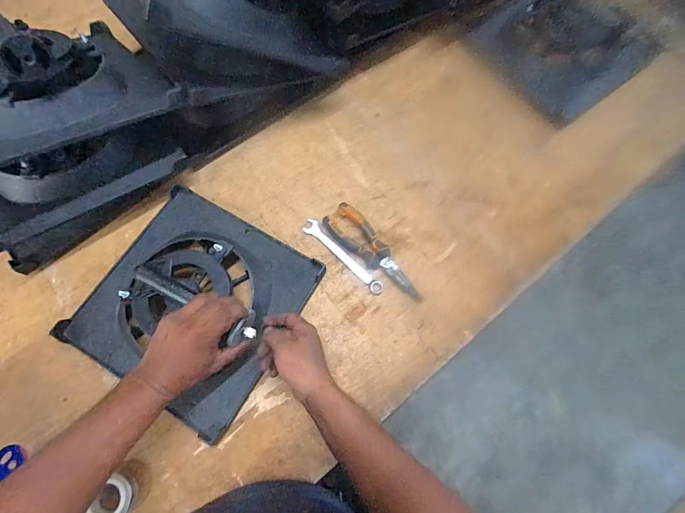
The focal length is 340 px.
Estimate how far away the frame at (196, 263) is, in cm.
50.7
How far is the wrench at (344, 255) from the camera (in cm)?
58.2
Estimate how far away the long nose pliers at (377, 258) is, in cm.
57.8
